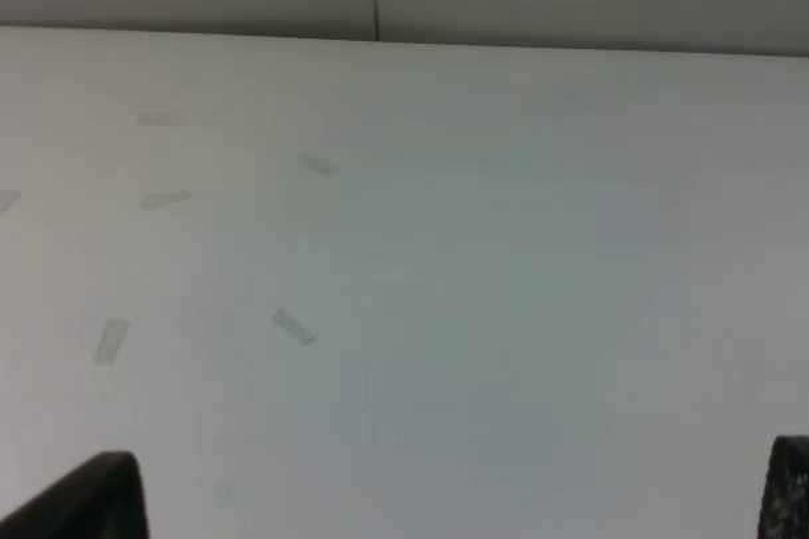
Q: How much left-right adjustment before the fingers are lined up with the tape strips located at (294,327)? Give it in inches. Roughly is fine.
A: Left 3 in.
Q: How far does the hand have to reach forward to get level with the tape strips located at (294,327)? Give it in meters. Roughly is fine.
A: About 0.32 m.
